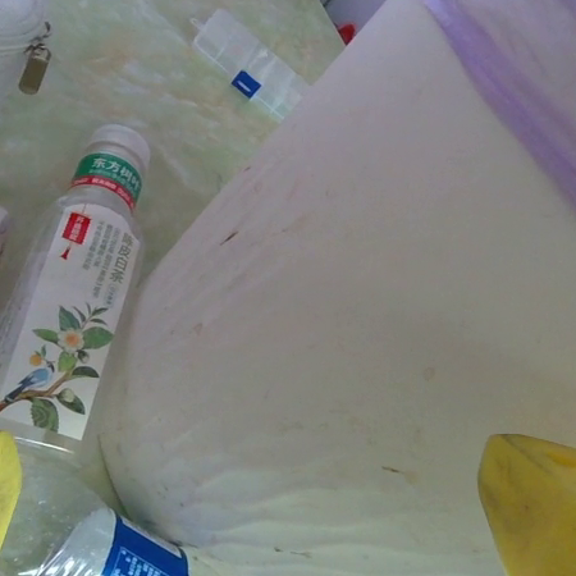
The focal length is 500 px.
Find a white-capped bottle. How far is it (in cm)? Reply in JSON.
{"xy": [31, 388], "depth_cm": 20.6}
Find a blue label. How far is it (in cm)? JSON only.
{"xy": [136, 557], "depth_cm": 20.5}
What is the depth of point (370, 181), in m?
0.13
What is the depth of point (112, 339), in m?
0.24
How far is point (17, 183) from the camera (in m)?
0.31
